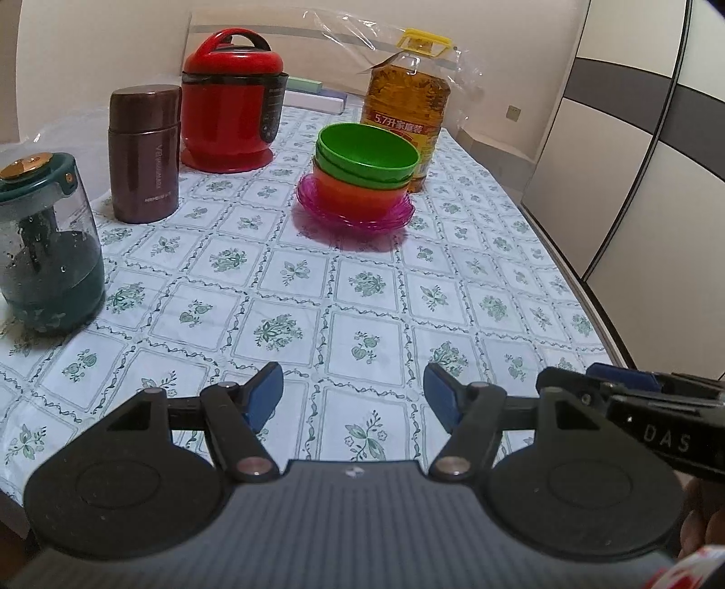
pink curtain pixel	Not in the image
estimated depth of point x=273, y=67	53 cm
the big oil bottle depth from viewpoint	57 cm
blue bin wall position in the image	Not in view
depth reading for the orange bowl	43 cm
